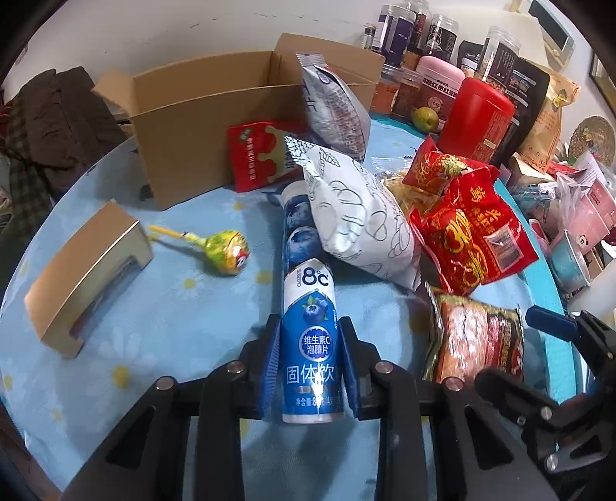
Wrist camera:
- Euclidean the bench at 162,308–the white bread packet at 362,219: 12.3cm
- camera depth of the white bread packet at 362,219: 10.8cm
- the cardboard box at 216,115 or pixel 161,197 farther away: pixel 161,197
- excess range of the bench at 162,308 relative to pixel 345,459: 3.2cm
- distance camera to pixel 304,374: 9.1cm
- farthest of pixel 272,76 and pixel 290,123: pixel 272,76
- distance from camera to pixel 245,186: 18.4cm
